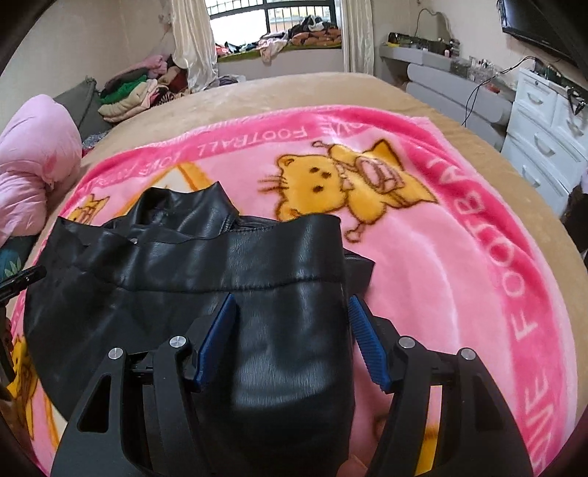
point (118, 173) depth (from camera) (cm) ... 44.5
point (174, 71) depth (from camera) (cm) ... 150.3
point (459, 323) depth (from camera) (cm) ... 13.6
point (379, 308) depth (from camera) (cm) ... 16.5
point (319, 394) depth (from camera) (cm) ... 8.7
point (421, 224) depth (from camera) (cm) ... 20.8
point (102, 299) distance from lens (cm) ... 13.9
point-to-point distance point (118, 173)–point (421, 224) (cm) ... 65.7
